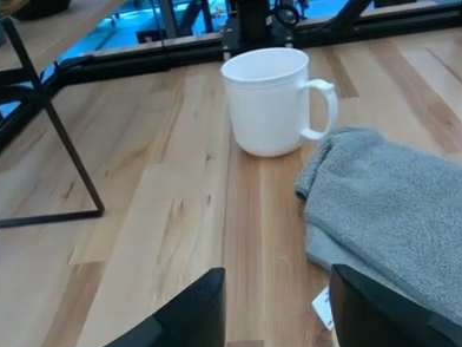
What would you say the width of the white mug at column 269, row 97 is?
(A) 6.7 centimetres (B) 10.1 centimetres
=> B
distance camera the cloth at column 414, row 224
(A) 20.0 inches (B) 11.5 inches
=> B
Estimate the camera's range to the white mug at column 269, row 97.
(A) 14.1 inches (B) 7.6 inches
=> A
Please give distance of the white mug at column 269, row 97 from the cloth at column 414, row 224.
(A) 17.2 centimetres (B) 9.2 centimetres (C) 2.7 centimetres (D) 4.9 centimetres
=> A
